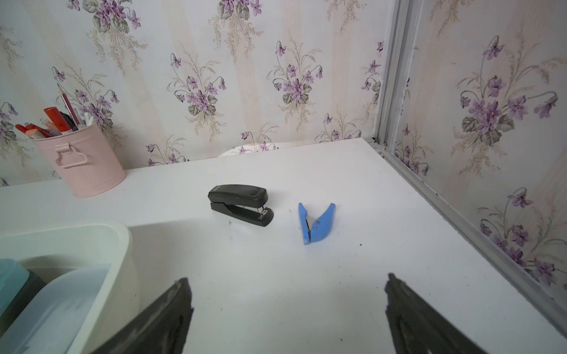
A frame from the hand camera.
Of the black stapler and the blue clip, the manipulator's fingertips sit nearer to the blue clip.
